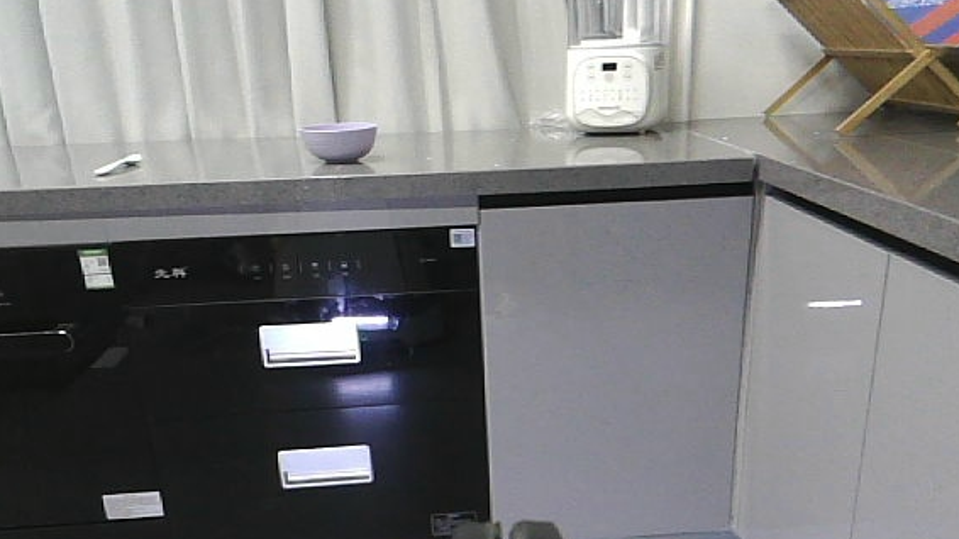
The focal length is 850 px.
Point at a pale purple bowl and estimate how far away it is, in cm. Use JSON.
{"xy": [341, 143], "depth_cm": 141.2}
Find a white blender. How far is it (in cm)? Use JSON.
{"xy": [619, 72], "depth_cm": 164.6}
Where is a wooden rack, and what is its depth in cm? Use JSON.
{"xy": [881, 53], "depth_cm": 155.1}
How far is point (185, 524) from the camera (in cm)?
152.3
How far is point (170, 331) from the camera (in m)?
1.37
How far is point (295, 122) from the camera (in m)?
1.90
